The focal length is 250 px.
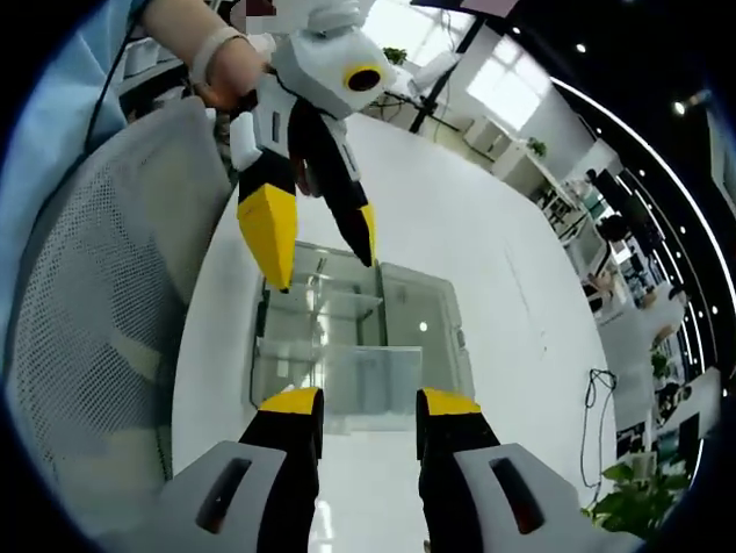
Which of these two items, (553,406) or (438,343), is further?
(553,406)

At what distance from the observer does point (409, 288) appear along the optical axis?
292mm

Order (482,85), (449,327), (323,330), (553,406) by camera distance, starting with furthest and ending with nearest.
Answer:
(482,85) → (553,406) → (449,327) → (323,330)

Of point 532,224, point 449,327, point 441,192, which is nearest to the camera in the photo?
point 449,327

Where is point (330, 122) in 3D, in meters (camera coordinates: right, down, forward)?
(-0.029, -0.119, 0.162)

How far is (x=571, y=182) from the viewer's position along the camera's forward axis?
106.60 inches

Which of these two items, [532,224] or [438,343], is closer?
[438,343]

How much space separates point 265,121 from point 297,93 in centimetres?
4.8

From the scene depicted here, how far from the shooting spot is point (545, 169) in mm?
2831

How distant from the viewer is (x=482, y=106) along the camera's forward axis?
11.502 feet

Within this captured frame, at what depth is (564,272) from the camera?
2.268 feet

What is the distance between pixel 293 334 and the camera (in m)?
0.234

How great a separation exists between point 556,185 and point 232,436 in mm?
3974

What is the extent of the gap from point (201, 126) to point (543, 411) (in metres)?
0.672

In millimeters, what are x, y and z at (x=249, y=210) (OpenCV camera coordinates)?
(-52, -29, 97)

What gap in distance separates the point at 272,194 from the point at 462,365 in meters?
0.264

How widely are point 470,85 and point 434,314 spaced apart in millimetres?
4978

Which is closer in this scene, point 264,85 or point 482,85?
point 264,85

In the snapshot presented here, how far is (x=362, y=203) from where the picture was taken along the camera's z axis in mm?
183

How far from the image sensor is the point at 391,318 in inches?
10.18

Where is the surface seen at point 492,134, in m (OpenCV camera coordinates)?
(2.273, -2.622, 3.540)

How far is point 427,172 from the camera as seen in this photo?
0.569 metres

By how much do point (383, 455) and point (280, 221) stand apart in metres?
0.230
